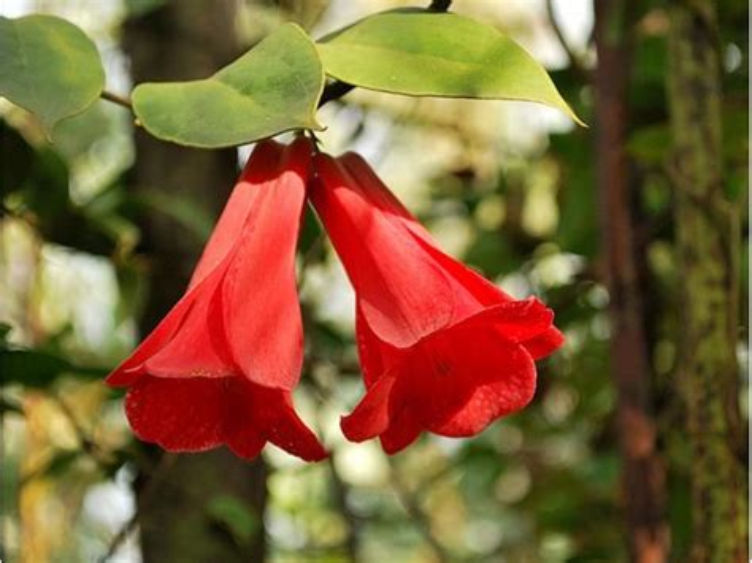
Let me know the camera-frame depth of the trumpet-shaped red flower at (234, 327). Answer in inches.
20.5 in
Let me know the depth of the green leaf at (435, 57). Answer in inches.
20.7 in
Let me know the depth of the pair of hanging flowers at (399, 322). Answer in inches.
21.0 in
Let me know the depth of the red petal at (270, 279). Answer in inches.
21.2 in
